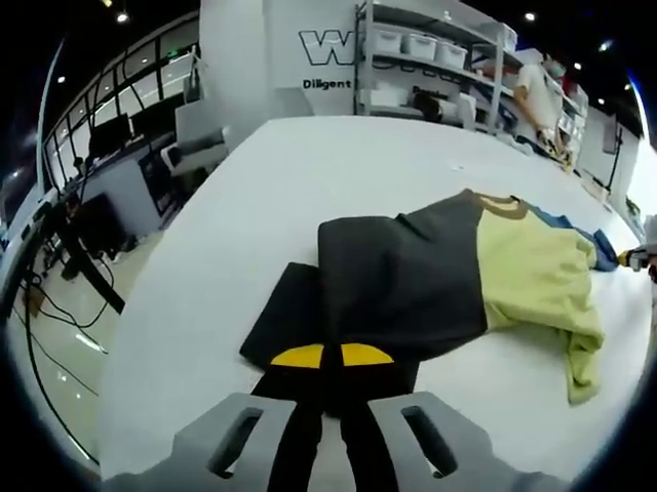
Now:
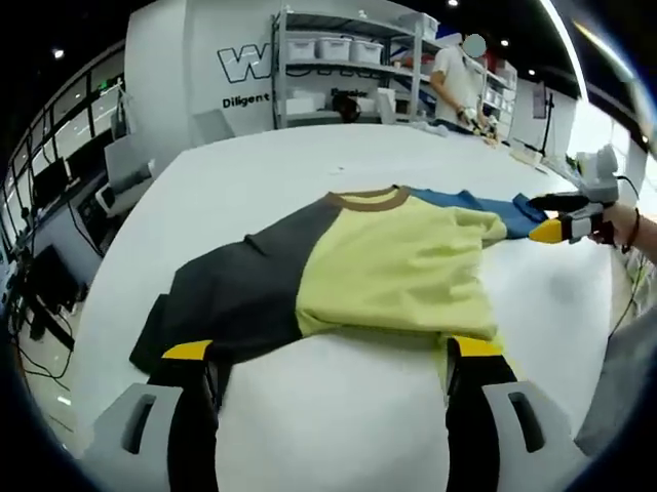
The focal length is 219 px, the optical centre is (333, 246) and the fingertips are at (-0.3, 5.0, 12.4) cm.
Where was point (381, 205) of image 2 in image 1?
[510, 213]
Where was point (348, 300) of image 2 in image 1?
[526, 298]
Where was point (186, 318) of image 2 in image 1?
[359, 296]
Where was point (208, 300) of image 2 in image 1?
[384, 279]
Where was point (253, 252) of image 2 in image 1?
[414, 235]
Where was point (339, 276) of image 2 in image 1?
[510, 273]
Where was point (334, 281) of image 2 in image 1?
[508, 277]
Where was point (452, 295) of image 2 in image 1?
[586, 305]
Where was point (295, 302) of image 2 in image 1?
[481, 294]
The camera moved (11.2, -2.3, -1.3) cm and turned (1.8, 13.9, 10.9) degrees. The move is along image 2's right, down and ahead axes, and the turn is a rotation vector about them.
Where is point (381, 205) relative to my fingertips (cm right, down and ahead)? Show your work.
Same point in image 1: (510, 213)
Lens distortion: too large to triangulate
Estimated depth ≈ 30.3 cm
Right of the camera ≈ 6.9 cm
Down from the camera ≈ -5.8 cm
From the fingertips = (right, down, depth) - fingertips = (6.9, -5.8, 30.3) - (-0.3, 5.0, 12.4) = (7.2, -10.8, 17.9) cm
Would the fingertips close on that exact spot? no
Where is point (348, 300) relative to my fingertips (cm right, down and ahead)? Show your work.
Same point in image 1: (526, 298)
Lens distortion: too large to triangulate
Estimated depth ≈ 16.2 cm
Right of the camera ≈ 1.2 cm
Down from the camera ≈ 4.2 cm
From the fingertips = (right, down, depth) - fingertips = (1.2, 4.2, 16.2) - (-0.3, 5.0, 12.4) = (1.5, -0.8, 3.8) cm
Would the fingertips close on that exact spot? no
